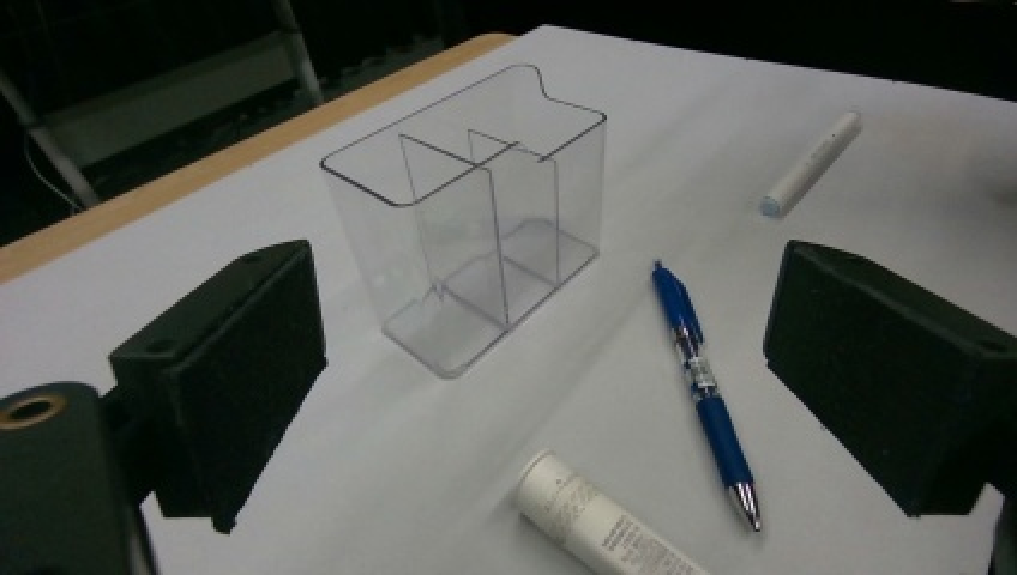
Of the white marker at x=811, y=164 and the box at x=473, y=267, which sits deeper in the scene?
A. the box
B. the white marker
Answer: B
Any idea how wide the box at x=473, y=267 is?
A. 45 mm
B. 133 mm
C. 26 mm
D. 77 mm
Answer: B
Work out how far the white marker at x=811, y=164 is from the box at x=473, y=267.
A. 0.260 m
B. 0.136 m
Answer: A
